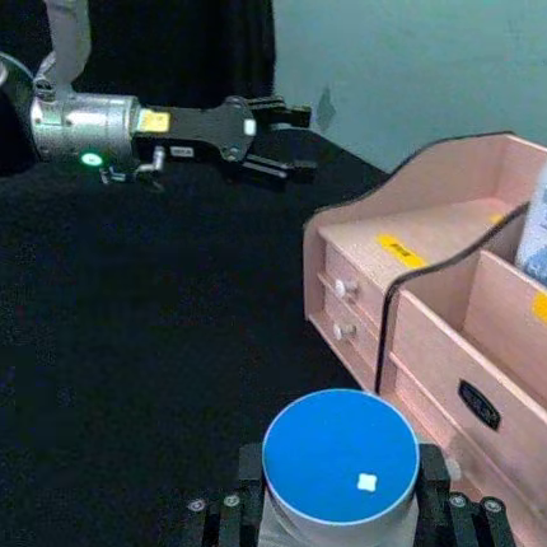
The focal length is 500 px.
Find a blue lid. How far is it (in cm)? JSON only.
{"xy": [341, 452], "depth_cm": 14.8}
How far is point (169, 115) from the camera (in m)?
0.419
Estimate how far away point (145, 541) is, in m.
0.255
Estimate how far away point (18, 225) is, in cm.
56.7
